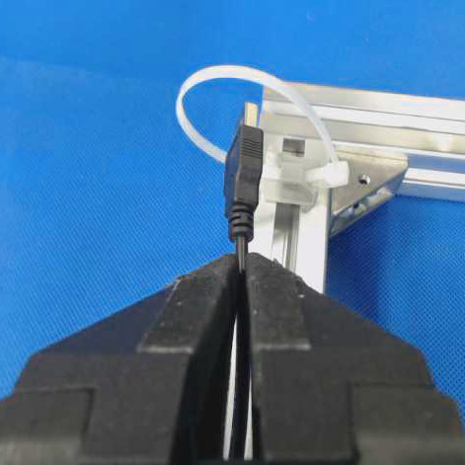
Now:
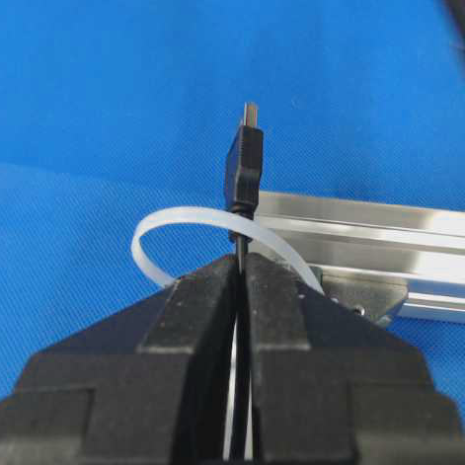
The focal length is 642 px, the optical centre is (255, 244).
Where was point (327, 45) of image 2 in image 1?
out of view
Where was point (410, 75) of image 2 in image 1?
out of view
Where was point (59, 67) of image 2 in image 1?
out of view
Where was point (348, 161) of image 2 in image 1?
[358, 68]
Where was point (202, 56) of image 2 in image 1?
out of view
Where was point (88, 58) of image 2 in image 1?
out of view
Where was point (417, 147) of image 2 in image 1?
[422, 55]
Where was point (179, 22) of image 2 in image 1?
out of view
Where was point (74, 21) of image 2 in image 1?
out of view
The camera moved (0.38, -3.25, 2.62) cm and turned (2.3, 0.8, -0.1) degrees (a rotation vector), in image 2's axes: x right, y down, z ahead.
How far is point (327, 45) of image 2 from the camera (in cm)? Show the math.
Match in image 1: out of view, so can't triangulate
Estimated depth ~ 29.4 cm
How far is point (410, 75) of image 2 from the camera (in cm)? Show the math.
Match in image 1: out of view, so can't triangulate
Estimated depth ~ 28.4 cm
